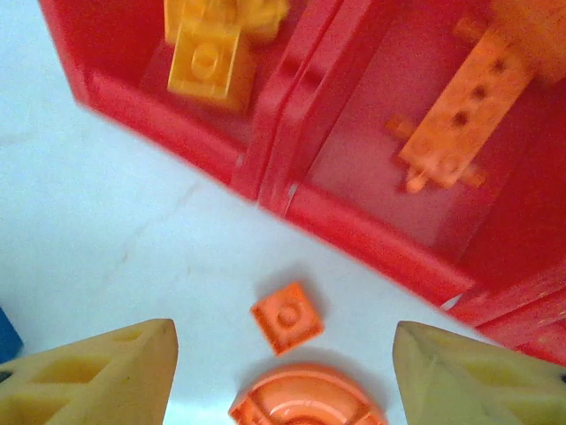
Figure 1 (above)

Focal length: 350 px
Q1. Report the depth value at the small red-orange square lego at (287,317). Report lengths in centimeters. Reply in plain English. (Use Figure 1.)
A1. Roughly 19.9 cm from the viewpoint.

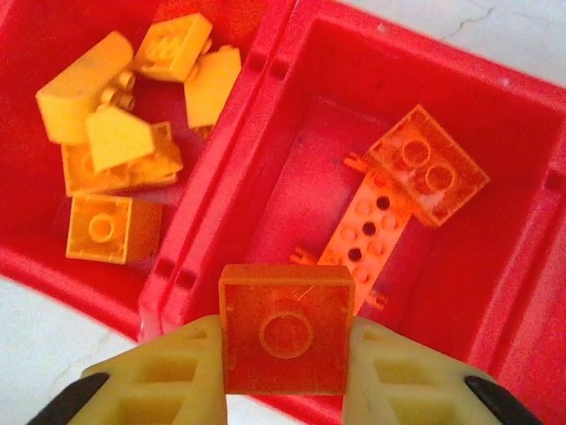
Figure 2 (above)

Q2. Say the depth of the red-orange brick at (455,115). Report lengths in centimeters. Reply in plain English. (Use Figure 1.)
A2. Roughly 17.5 cm from the viewpoint.

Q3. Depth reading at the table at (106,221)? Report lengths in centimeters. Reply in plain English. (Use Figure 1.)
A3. Its depth is about 22.4 cm.

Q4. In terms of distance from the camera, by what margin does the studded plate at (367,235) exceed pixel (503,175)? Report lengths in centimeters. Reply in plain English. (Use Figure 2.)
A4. Depth difference is 3.5 cm.

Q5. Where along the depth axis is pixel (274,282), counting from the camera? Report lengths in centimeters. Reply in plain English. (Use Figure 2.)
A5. 8.0 cm or so.

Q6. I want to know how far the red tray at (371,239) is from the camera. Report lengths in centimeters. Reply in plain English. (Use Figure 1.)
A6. Around 15.9 cm.

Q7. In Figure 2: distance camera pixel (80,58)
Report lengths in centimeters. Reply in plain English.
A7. 17.7 cm.

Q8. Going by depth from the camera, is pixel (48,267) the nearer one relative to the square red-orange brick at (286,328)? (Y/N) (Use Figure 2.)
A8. N

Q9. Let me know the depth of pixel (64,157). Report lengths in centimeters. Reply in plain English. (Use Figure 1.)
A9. It's 22.8 cm away.

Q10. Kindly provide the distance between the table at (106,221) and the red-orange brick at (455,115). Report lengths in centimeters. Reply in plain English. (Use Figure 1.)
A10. I get 21.5 cm.

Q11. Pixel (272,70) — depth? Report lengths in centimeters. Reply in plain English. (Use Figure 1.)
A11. Depth: 20.2 cm.

